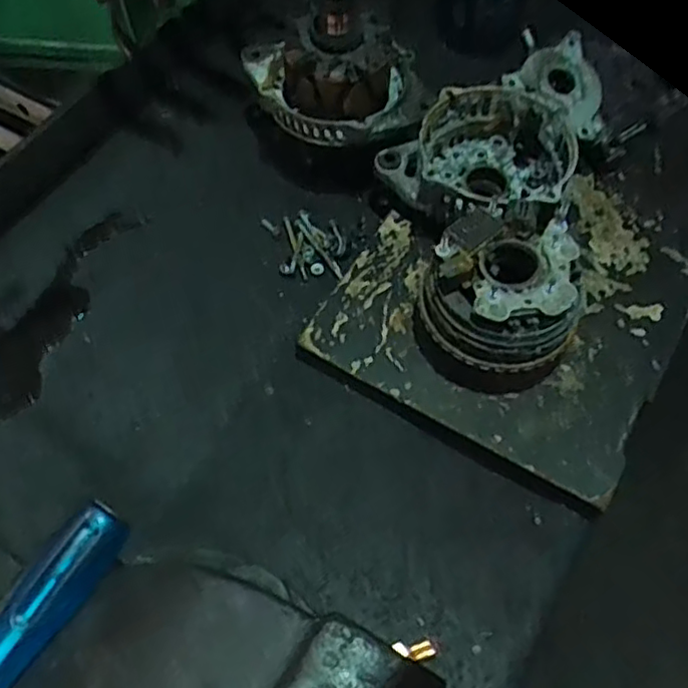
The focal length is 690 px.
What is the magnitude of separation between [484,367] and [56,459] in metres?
0.349

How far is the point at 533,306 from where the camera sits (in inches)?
19.18

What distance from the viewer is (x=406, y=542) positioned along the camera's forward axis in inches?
20.40

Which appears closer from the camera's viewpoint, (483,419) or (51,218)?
(483,419)

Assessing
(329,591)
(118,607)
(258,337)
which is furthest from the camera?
(258,337)

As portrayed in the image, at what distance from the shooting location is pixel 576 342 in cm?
58.3

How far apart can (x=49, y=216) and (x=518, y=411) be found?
1.588 ft

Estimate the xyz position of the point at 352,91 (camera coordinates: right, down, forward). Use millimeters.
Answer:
(7, -220, 598)

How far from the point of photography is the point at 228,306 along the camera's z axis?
0.633 m

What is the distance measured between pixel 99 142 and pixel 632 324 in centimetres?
55.4

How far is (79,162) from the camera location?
0.706 m

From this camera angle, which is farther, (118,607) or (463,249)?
(463,249)

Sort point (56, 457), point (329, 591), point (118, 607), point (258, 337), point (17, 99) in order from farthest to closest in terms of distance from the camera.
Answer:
point (17, 99), point (258, 337), point (56, 457), point (329, 591), point (118, 607)

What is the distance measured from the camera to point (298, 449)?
55.5 centimetres

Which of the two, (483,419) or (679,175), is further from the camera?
(679,175)

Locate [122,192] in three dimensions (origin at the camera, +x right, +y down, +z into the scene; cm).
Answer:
(-22.5, -15.5, 69.9)

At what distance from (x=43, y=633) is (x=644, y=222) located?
1.940ft

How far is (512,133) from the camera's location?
2.108 ft

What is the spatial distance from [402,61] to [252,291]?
10.19 inches

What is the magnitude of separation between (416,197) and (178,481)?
12.43 inches

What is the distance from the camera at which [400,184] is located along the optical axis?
0.616 metres

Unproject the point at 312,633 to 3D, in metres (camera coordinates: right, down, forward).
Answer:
(-0.011, 0.100, 0.238)

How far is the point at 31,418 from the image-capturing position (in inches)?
22.62
